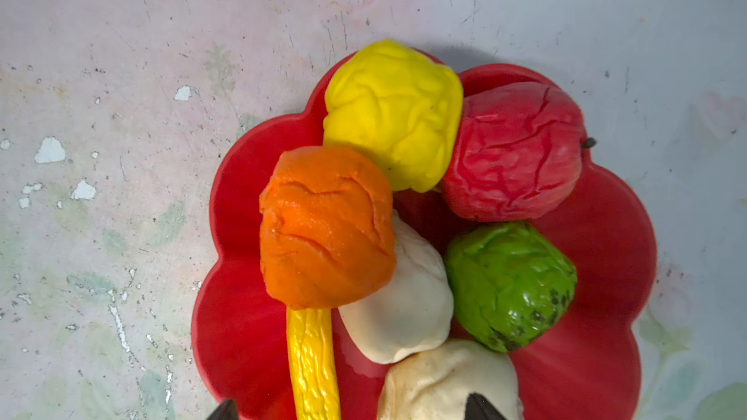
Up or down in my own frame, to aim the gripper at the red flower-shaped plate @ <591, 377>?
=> For pointing at the red flower-shaped plate @ <591, 377>, the required vertical shift in the gripper frame is down.
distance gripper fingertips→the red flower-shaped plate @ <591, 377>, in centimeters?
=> The red flower-shaped plate @ <591, 377> is 17.0 cm away.
